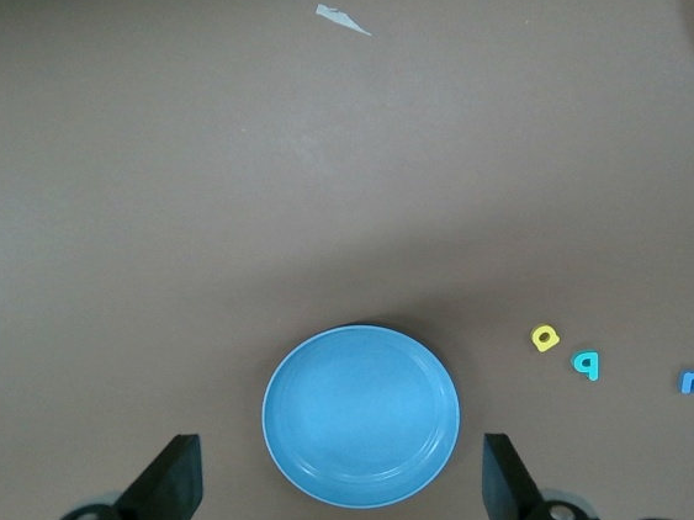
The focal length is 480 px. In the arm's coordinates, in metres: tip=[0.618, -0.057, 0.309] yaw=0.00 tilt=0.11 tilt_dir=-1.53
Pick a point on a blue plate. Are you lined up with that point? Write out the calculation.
Blue plate: at (363, 412)
Going straight down, the gripper lands at: (361, 264)
Offset right in the picture ~ -0.002 m
Offset up in the picture ~ -0.154 m
Picture right, in the arm's axes = (cos(yaw), sin(yaw)) = (cos(0.00), sin(0.00)) = (1.000, 0.000)
Picture up, in the arm's axes = (-sin(yaw), cos(yaw)) = (0.000, 1.000)
Move = offset right * picture right + offset up * picture up = -0.002 * (1.000, 0.000) + (-0.154) * (0.000, 1.000) = (-0.002, -0.154) m
Target = tip + move = (0.618, -0.057) + (-0.002, -0.154) = (0.616, -0.211) m
Distance to move = sqrt((-0.002)**2 + (-0.154)**2) = 0.154 m
Lined up (within 0.02 m)? 0.154 >= 0.02, so no
